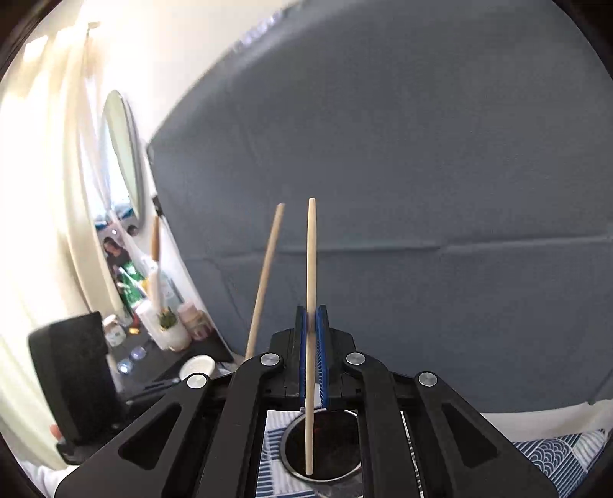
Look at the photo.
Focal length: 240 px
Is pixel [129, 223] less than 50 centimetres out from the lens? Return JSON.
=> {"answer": false}
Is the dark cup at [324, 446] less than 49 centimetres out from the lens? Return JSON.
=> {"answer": true}
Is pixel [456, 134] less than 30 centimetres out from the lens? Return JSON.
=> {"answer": true}
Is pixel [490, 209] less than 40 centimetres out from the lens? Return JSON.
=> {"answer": true}
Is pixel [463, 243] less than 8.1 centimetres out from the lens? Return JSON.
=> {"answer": false}
